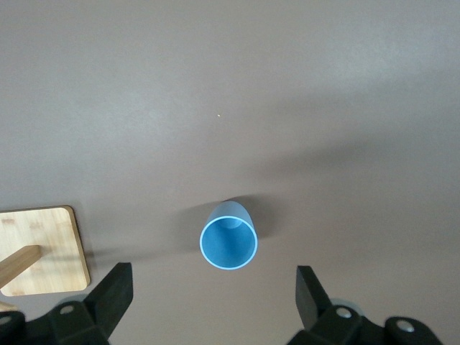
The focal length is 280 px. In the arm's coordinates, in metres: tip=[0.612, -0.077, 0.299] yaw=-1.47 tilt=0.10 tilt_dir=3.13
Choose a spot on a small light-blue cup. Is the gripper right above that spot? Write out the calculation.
Small light-blue cup: at (228, 241)
Spot straight below the gripper: (228, 178)
Error right in the image ≈ 0.000 m
Error up in the image ≈ -0.098 m
Image right, in the arm's axes = (cos(yaw), sin(yaw)) = (cos(-1.47), sin(-1.47)) = (0.101, -0.995)
Image up, in the arm's axes = (-sin(yaw), cos(yaw)) = (0.995, 0.101)
Move = error right × image right + error up × image up = 0.000 × (0.101, -0.995) + (-0.098) × (0.995, 0.101) = (-0.098, -0.010) m
New position = tip + move = (0.612, -0.077) + (-0.098, -0.010) = (0.514, -0.087) m
Distance to move = √((-0.098)² + (-0.010)²) = 0.099 m
Lined up (within 0.02 m)? 0.099 ≥ 0.02, so no
